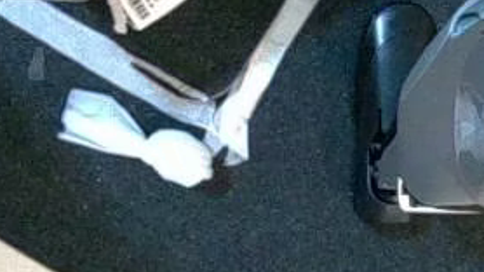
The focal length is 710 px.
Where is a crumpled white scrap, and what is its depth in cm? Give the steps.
Position in the image: (143, 142)
Endpoints: (64, 110), (210, 166)
Size in the image = √((210 − 64)² + (166 − 110)²) = 156 px
Physical size ≈ 13.9 cm
Depth = focal length × physical size / size in the image = 710 × 13.9 / 156 = 63.3 cm
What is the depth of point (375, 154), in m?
0.585
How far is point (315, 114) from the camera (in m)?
0.623
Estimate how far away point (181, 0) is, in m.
0.566
